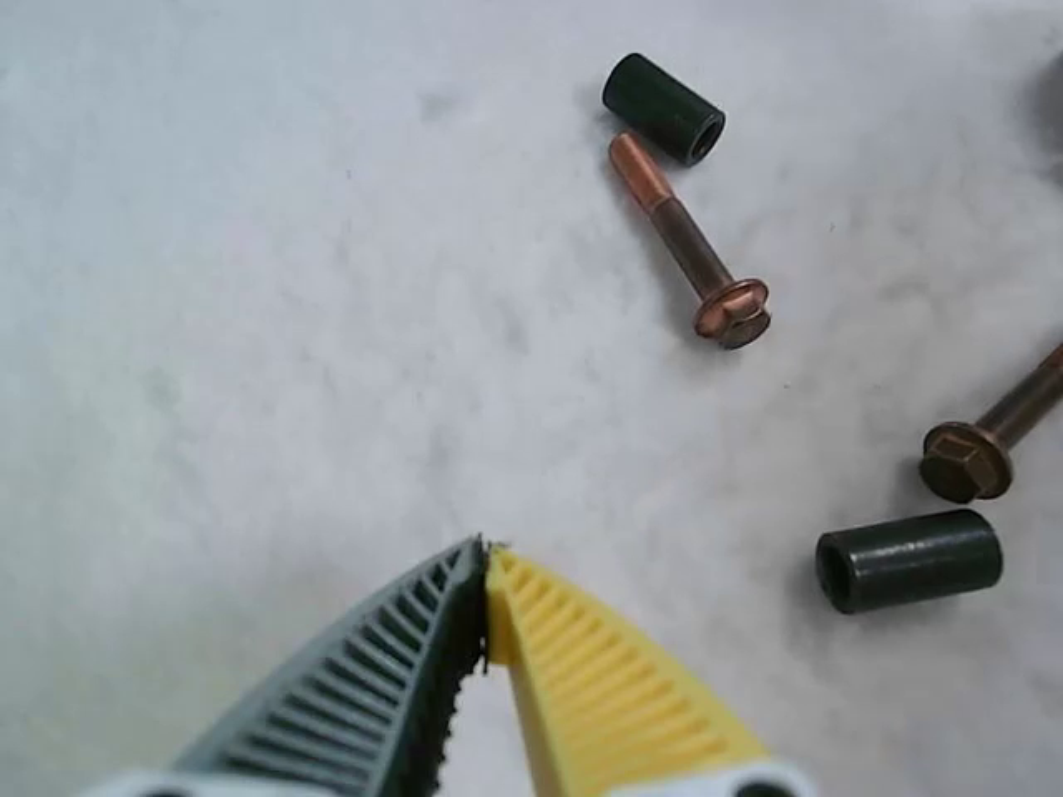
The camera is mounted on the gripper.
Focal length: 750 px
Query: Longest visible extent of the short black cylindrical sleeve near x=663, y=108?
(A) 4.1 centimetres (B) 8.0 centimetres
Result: (A)
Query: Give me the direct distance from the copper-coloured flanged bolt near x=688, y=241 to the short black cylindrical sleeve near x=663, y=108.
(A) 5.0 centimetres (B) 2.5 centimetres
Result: (A)
